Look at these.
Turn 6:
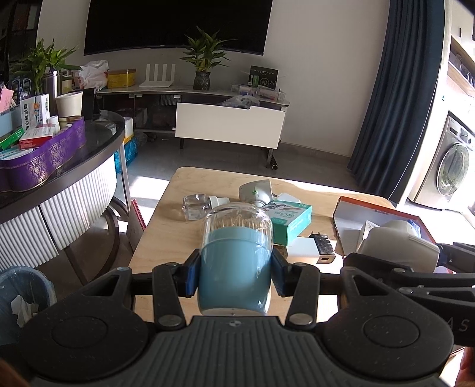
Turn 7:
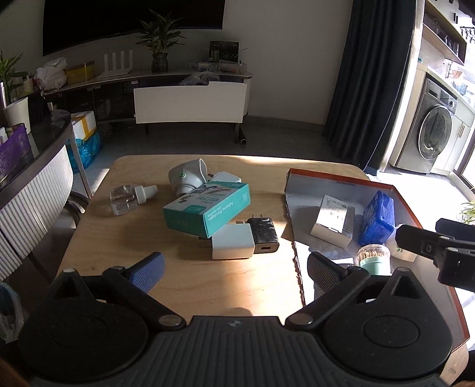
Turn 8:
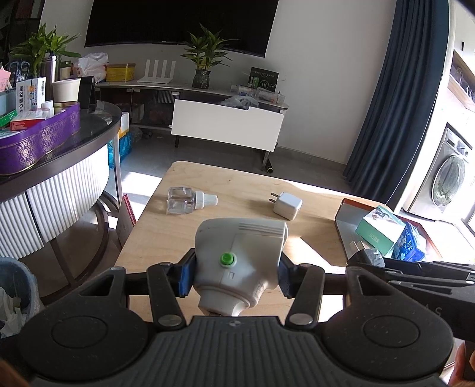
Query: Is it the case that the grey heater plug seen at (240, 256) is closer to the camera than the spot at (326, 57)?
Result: Yes
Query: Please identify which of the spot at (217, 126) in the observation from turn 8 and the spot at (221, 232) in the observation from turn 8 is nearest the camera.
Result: spot at (221, 232) in the observation from turn 8
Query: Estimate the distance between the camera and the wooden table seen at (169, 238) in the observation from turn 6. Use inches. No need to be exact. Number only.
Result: 11
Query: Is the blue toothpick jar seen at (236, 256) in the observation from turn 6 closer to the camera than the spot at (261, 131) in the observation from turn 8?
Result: Yes
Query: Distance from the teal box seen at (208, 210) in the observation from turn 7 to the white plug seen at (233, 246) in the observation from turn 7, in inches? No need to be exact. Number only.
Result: 2
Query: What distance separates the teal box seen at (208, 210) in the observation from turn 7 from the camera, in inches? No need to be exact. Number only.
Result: 8
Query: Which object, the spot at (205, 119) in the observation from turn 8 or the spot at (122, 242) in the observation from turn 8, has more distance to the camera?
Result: spot at (205, 119) in the observation from turn 8
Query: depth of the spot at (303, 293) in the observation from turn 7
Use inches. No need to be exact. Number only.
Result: 8
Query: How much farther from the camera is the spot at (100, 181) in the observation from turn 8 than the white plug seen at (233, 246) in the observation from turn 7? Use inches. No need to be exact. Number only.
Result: 9
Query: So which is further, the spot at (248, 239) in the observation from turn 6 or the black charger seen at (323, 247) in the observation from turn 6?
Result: black charger seen at (323, 247) in the observation from turn 6
